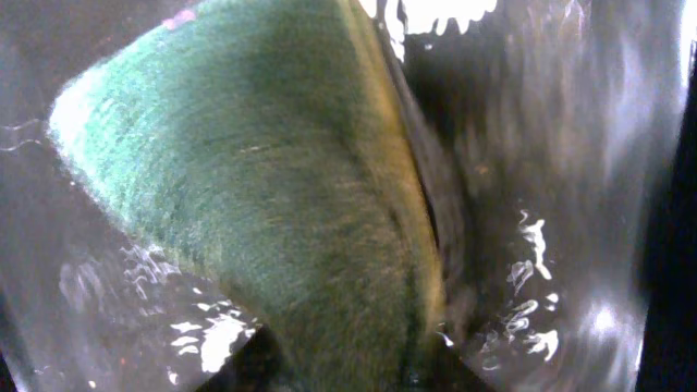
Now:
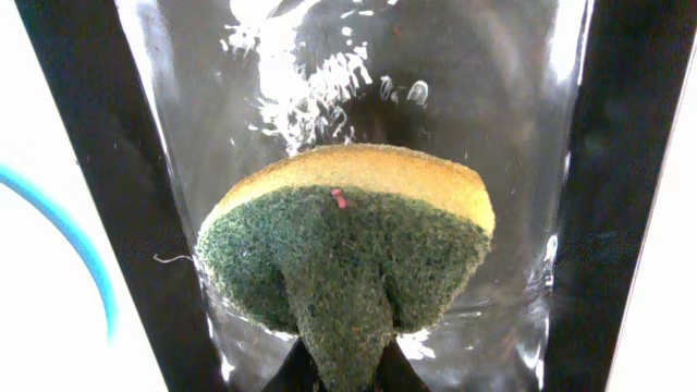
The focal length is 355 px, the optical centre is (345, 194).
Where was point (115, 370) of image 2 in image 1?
out of view
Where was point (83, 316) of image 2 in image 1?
out of view
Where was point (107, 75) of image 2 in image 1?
out of view
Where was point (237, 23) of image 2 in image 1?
out of view
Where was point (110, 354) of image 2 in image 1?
out of view
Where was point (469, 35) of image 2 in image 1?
out of view
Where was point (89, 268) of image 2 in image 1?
out of view
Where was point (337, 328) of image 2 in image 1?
on the gripper
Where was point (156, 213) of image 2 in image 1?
out of view
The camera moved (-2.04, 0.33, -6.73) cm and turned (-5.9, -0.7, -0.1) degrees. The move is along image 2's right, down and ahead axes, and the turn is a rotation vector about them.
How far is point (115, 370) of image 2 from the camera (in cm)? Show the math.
Same point in image 1: out of view, so can't triangulate
Estimated depth ≈ 21.0 cm
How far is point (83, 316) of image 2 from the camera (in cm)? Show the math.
Same point in image 1: out of view, so can't triangulate
Estimated depth ≈ 19.5 cm
